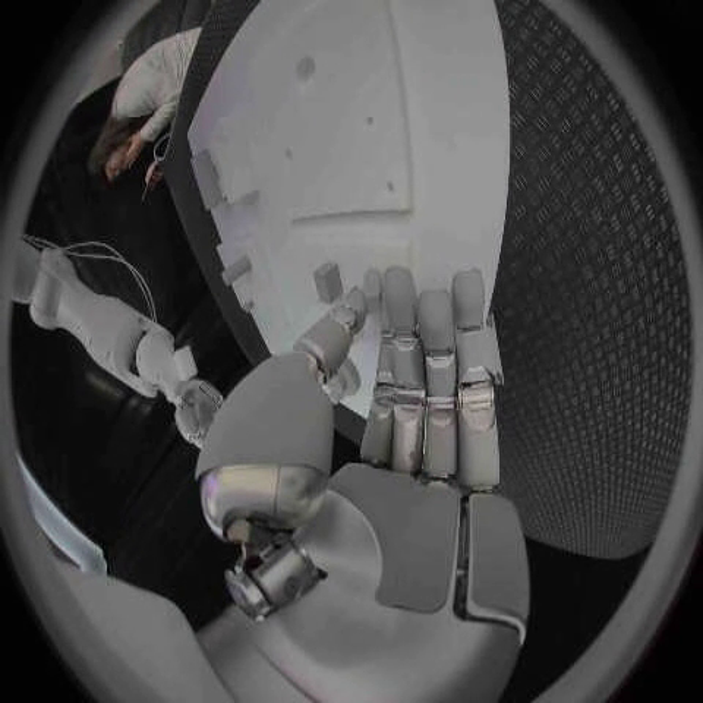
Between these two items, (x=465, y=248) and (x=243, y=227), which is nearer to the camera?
(x=465, y=248)

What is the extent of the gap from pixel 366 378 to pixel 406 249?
14.0 centimetres

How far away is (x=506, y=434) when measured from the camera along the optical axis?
0.146 metres

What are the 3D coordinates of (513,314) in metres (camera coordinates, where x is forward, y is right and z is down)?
(0.098, 0.097, -0.019)

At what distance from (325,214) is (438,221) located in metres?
0.083

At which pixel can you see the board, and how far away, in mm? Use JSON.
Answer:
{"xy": [366, 132], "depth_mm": 80}

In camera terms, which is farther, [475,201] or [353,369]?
[353,369]

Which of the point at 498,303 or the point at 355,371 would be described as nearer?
the point at 498,303

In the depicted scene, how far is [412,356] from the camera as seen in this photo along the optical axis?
9.6 centimetres

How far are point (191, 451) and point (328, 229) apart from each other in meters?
1.396

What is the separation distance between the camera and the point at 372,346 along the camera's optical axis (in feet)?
0.613

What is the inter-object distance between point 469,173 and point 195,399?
465 mm

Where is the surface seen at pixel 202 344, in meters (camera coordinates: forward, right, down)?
(1.004, -0.928, -0.039)

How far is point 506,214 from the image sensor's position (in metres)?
0.074

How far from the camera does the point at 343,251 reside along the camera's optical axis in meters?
0.134

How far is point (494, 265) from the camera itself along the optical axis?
0.288 ft

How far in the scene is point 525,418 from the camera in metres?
0.124

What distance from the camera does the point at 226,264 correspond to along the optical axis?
27.9 cm
